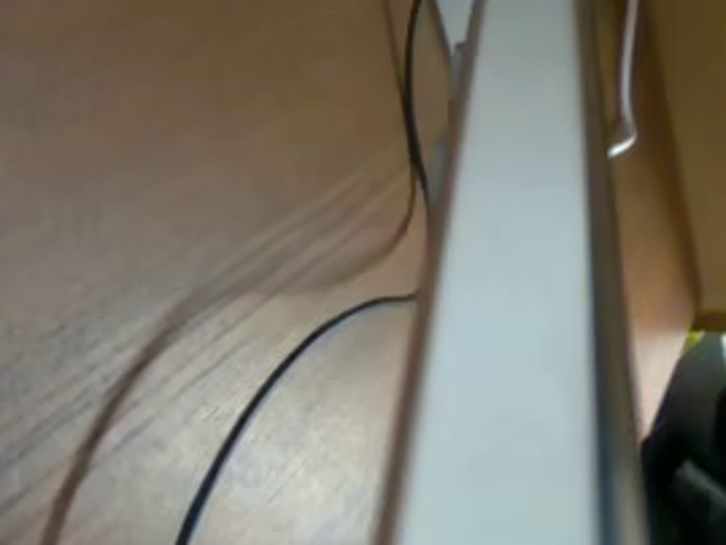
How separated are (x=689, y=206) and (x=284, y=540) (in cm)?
67.6

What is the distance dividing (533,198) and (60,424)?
0.853 feet

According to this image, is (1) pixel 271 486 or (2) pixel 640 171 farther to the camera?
(2) pixel 640 171

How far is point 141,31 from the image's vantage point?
348mm

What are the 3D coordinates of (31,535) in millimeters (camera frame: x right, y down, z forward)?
(-104, 85, 305)

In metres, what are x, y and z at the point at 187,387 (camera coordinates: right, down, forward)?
(-0.065, 0.045, 0.358)

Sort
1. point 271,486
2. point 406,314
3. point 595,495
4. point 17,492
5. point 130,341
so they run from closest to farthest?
point 595,495 → point 17,492 → point 130,341 → point 271,486 → point 406,314

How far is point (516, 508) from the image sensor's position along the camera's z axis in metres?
0.067

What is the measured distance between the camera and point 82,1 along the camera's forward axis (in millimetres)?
329

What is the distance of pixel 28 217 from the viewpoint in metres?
0.309

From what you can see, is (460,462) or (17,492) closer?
(460,462)

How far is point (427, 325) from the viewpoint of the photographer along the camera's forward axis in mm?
82

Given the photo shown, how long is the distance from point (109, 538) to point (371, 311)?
0.173 m

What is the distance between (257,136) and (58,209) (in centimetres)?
10.2

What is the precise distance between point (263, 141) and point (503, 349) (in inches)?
12.93

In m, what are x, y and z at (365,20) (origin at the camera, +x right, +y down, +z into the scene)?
(0.003, -0.129, 0.459)

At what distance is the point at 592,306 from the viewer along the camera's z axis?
0.261 ft

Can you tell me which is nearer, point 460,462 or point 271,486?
point 460,462

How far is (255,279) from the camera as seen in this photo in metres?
0.390

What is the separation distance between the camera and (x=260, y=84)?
0.396 m

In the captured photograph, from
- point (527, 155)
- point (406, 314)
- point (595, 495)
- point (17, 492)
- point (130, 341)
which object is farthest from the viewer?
point (406, 314)

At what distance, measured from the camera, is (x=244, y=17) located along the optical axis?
39.0cm
